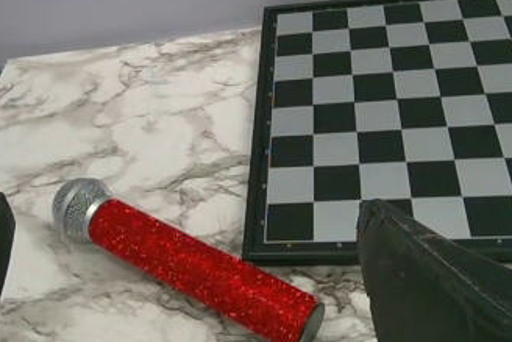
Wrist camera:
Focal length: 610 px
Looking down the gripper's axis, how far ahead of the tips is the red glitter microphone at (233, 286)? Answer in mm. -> 104 millimeters in the pointing direction.
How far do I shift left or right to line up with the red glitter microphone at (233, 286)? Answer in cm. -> Something like 2 centimeters right.
